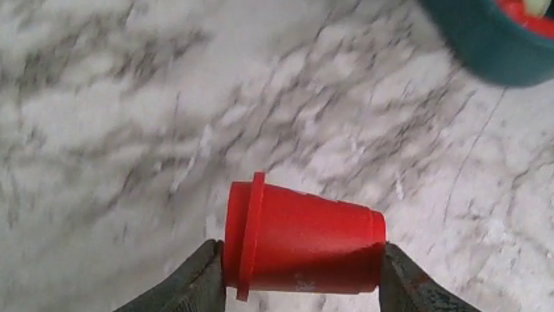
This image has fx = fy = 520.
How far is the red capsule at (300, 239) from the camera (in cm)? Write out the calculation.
True span ~ 4.3 cm
Opposite edges: (226, 234), (384, 246)
Span in the image = sqrt((384 - 226)**2 + (246 - 234)**2) = 158 px
Distance = focal length * true span / span in the image = 520 * 4.3 / 158 = 14.2 cm
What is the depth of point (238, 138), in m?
0.312
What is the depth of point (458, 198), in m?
0.319
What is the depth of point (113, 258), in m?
0.275
